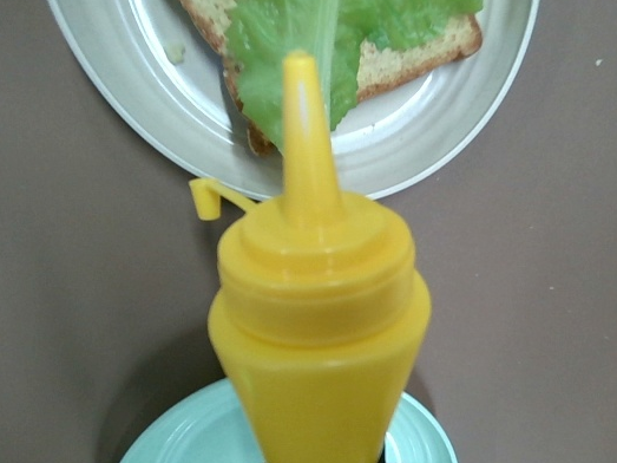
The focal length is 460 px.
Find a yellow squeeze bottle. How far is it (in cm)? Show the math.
Pixel: (319, 318)
Edge pixels: (221, 280), (419, 346)
Span in pixels = √((419 - 221)² + (346 - 280)²) = 209 px
Real span ≈ 4.8 cm
Distance = focal length · real span / span in pixels = 460 · 4.8 / 209 = 10.6 cm
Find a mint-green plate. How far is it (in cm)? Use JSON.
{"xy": [203, 438], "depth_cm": 24.6}
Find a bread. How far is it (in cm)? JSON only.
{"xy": [387, 67], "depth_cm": 20.1}
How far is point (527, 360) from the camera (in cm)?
29.3
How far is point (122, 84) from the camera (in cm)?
18.8
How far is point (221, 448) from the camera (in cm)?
25.1
